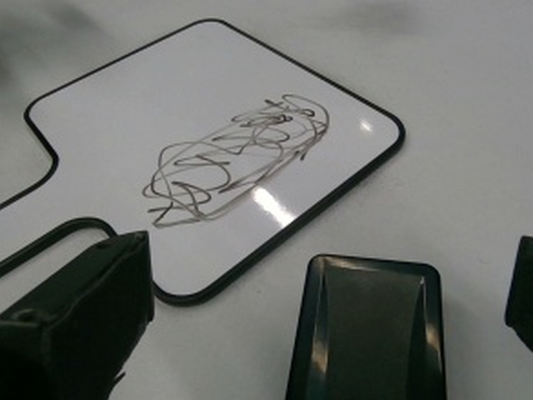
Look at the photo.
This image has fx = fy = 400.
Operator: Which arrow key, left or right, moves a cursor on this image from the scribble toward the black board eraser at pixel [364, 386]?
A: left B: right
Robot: B
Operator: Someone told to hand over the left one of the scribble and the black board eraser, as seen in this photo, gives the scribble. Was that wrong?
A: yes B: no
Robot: B
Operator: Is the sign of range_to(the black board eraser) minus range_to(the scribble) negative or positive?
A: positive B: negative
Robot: B
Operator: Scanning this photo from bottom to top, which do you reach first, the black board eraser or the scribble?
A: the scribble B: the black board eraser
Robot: B
